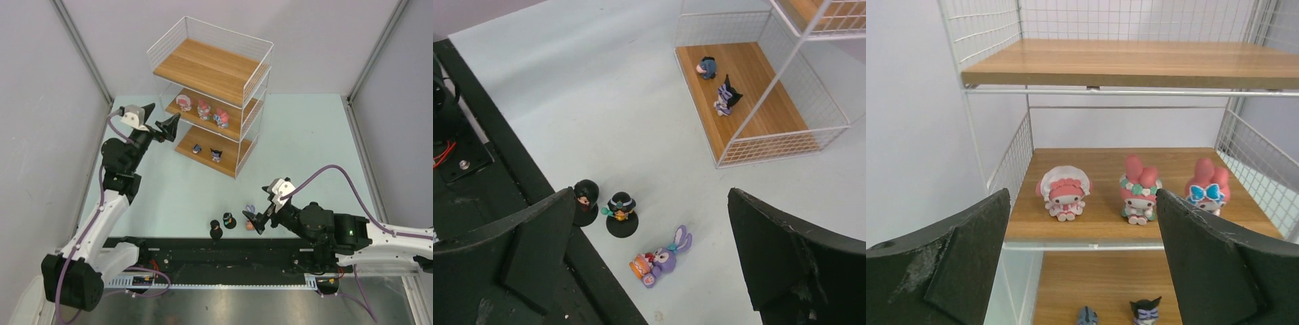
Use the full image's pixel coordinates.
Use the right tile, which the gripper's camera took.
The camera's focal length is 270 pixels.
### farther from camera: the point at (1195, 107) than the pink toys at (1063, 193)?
yes

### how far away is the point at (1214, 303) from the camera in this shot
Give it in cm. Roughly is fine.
In this image, the depth of the point at (1214, 303) is roughly 8 centimeters.

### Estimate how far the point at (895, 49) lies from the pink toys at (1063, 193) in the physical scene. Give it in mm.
The segment joining the pink toys at (1063, 193) and the point at (895, 49) has a length of 379 millimeters.

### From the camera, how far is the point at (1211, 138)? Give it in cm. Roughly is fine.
Along the camera's viewing axis, the point at (1211, 138) is 92 centimeters out.

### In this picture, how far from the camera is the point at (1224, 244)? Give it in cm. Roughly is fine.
The point at (1224, 244) is at a depth of 8 centimeters.

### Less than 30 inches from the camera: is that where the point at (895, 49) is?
yes

